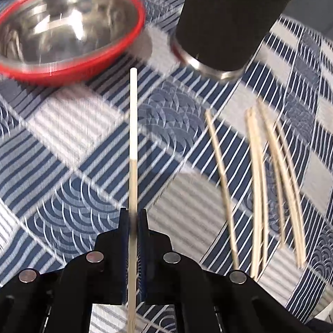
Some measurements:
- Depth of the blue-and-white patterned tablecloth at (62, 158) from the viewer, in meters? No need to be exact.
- approximately 0.20 m
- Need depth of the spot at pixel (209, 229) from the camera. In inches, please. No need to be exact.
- approximately 9 in
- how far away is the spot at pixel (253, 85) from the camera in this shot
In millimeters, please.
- approximately 298 mm
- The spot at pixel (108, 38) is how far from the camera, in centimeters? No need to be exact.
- approximately 24 cm
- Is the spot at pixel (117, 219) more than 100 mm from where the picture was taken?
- yes
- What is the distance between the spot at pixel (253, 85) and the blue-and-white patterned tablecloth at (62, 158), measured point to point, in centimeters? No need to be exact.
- approximately 29 cm
